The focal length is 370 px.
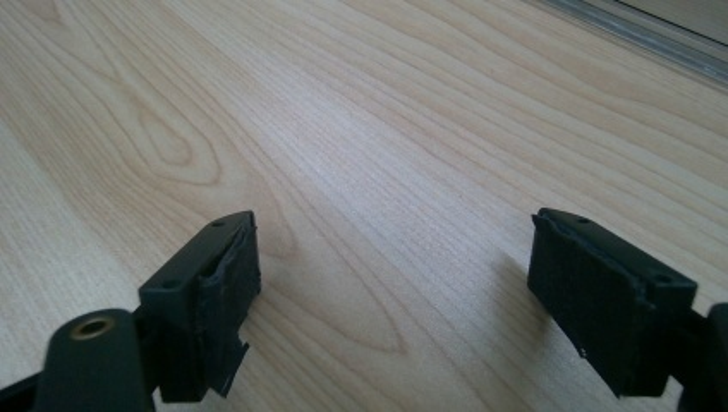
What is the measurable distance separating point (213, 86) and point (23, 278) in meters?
0.085

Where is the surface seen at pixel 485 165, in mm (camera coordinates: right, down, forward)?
(40, -13, 123)

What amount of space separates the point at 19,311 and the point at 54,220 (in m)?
0.027

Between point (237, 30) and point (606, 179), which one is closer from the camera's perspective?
point (606, 179)

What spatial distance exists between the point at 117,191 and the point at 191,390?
0.082 meters

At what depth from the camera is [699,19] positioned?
15.5cm

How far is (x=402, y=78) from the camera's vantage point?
5.64 inches

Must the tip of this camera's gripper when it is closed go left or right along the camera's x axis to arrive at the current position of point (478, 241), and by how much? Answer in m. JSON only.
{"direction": "right", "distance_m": 0.025}

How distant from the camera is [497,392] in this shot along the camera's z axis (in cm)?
9.0

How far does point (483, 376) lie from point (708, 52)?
160mm

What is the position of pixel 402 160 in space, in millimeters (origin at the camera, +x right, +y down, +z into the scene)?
(13, -15, 124)

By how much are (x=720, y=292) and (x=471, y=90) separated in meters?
0.097

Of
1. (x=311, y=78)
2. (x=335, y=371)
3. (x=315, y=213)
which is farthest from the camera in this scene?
(x=311, y=78)

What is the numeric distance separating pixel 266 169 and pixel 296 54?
0.057 m

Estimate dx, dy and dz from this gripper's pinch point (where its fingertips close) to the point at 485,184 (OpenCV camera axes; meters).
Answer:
(0.030, -0.013, 0.007)

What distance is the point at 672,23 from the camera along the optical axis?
155 mm

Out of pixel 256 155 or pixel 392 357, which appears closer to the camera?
pixel 392 357

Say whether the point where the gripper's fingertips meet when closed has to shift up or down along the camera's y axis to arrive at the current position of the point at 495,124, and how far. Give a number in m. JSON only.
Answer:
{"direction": "up", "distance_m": 0.035}

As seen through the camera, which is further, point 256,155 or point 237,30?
point 237,30

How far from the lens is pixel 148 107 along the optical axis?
0.136 metres

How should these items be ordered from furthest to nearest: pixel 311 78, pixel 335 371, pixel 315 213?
pixel 311 78, pixel 315 213, pixel 335 371

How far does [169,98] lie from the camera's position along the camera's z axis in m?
0.138

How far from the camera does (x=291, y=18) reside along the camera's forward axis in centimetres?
16.2

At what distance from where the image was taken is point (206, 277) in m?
0.066

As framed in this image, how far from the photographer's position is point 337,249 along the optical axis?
10.8cm

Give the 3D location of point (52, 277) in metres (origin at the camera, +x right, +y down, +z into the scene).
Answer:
(-0.087, 0.020, 0.104)

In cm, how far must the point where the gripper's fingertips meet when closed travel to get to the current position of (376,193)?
1.3
